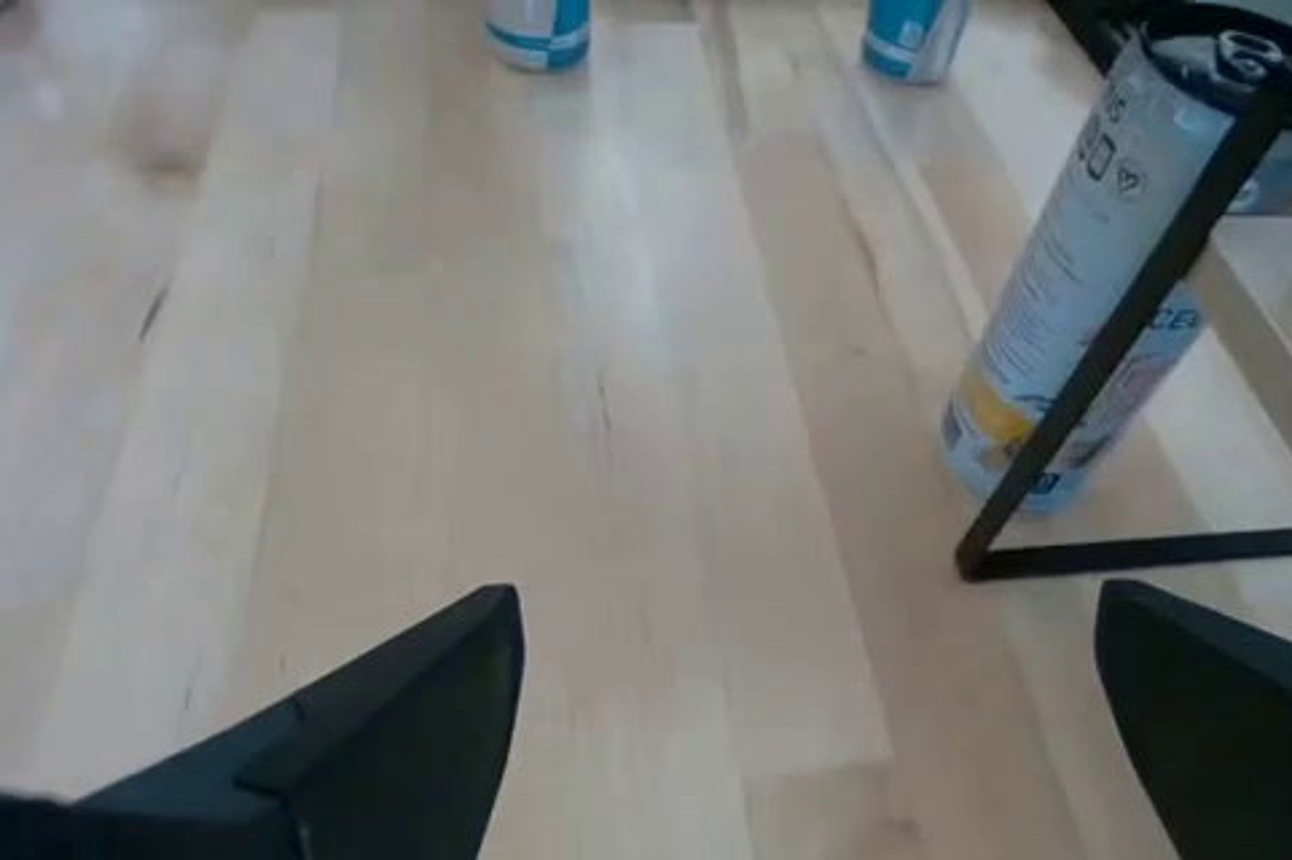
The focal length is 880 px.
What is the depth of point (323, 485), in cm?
28.5
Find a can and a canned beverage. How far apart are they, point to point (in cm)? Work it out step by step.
Can: pixel (1202, 52), depth ≈ 20.4 cm
Canned beverage: pixel (911, 41), depth ≈ 46.1 cm
Offset across the image ≈ 13.2 cm
Depth offset = 46.1 - 20.4 = 25.7 cm
Straight-line distance = sqrt(offset across the image^2 + depth offset^2) = sqrt(13.2^2 + 25.7^2) = 28.9 cm
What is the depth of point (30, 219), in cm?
34.2
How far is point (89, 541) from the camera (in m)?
0.26
